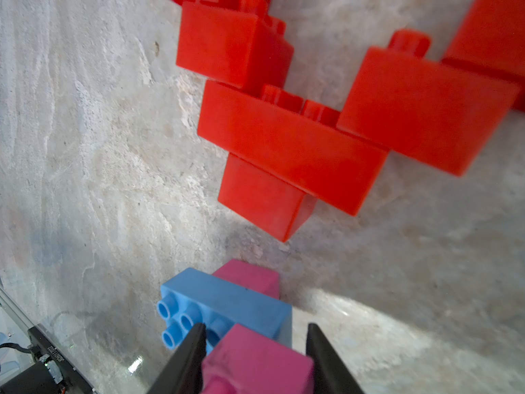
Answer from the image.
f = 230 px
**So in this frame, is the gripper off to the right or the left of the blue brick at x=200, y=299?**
right

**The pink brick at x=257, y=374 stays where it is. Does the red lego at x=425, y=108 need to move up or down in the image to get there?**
down

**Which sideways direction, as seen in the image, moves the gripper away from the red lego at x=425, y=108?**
left

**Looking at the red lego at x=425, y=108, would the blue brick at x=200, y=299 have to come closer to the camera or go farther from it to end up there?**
closer

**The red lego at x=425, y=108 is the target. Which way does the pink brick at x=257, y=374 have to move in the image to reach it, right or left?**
right

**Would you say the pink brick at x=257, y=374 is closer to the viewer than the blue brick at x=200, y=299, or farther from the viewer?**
closer

